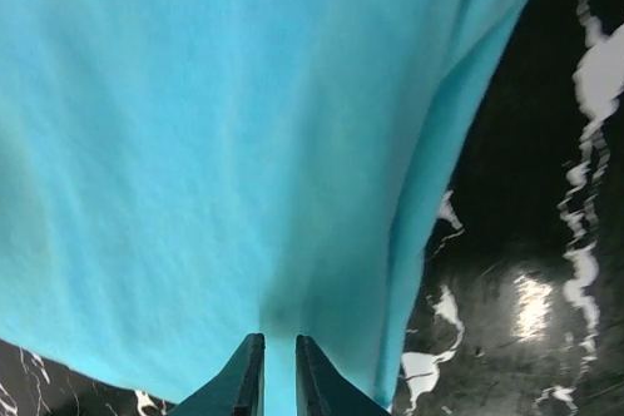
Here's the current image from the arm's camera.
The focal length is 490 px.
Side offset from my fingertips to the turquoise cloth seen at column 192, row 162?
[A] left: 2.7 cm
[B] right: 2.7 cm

A

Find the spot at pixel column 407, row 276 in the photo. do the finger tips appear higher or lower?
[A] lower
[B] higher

A

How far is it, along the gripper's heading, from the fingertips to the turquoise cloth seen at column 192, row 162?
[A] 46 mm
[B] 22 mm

A

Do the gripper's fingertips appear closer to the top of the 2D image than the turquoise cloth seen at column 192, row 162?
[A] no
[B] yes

A

